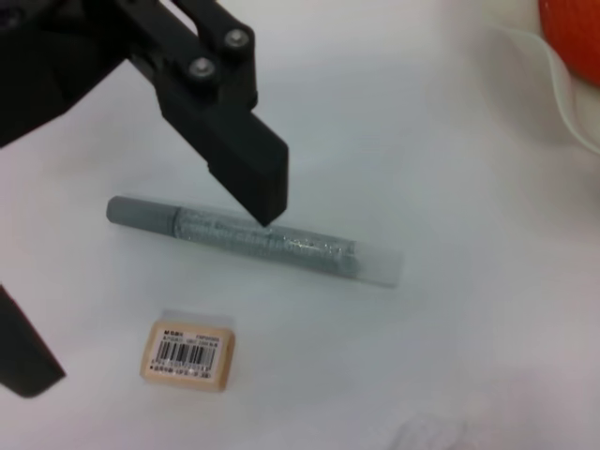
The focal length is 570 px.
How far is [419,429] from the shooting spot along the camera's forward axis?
20.9cm

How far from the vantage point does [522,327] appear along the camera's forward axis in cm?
22.2

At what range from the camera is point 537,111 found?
26.5 cm

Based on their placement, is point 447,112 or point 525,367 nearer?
point 525,367

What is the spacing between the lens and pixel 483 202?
9.71 inches

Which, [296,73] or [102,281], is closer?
[102,281]

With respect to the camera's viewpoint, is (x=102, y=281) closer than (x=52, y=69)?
No

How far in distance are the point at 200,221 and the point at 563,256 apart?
5.93 inches

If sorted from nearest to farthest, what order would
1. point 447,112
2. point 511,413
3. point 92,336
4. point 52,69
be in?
point 52,69 → point 511,413 → point 92,336 → point 447,112

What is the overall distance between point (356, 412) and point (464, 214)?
0.311 feet

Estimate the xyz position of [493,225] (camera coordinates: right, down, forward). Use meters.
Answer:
(0.079, 0.000, 0.242)

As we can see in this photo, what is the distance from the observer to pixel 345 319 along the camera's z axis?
22.9cm

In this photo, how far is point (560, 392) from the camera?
0.690 ft

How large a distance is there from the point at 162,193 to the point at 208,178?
0.072ft

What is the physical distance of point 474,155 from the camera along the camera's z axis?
0.257m

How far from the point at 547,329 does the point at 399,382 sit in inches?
2.40

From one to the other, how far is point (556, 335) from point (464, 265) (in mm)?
43

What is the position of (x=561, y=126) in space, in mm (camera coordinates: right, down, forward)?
(115, -45, 260)

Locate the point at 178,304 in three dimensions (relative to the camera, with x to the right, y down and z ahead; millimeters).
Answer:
(-53, 33, 238)

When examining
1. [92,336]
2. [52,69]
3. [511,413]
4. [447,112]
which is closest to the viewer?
[52,69]

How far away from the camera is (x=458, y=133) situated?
263mm

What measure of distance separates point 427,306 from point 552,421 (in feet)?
0.195

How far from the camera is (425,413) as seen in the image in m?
0.211
